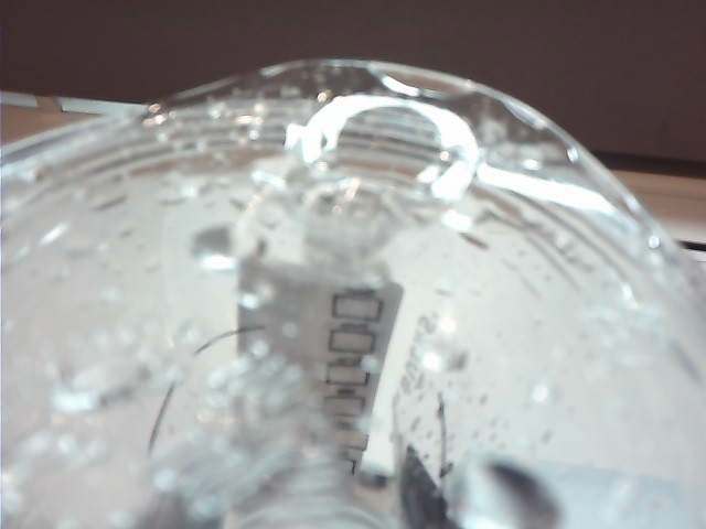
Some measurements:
### Pick the nearer of the point at (49,115) and the point at (640,180).
the point at (640,180)

### Find the depth of the point at (685,172). Report lengths in inches.
approx. 19.6 in

### How far is it from the point at (549,52) over to the point at (591,125)? Report lengths in inches.
approx. 3.3 in

### The point at (549,52) is how far from the camera? Report lengths in inches.
approx. 17.4 in

### Could you estimate how far the point at (591,125) is from the camera? Report lengths in inches.
approx. 18.8 in

